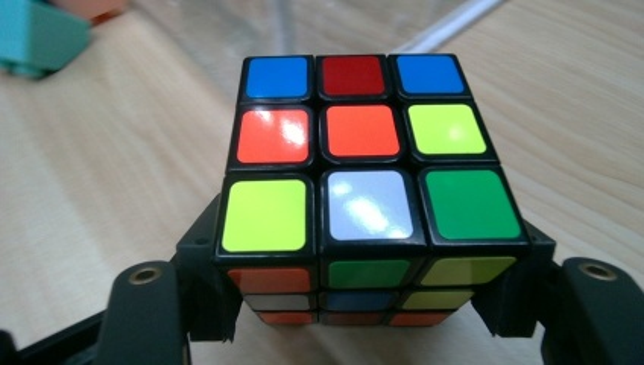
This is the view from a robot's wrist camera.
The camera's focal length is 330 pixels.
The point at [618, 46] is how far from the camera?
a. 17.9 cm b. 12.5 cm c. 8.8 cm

a. 17.9 cm

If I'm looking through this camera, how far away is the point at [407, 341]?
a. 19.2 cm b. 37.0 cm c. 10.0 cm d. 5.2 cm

c. 10.0 cm

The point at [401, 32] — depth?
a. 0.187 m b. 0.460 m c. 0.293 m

a. 0.187 m

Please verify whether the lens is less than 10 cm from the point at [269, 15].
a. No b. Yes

a. No

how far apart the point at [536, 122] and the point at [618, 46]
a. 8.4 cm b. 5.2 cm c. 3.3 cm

a. 8.4 cm

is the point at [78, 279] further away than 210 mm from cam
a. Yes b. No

b. No

